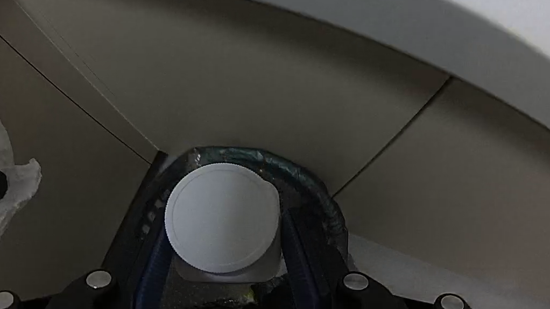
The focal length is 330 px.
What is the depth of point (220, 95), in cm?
31.9
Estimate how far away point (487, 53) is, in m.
0.095
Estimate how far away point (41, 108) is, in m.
0.429
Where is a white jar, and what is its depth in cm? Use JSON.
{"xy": [219, 226], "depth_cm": 10.1}
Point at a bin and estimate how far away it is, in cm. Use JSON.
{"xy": [308, 173], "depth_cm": 39.0}
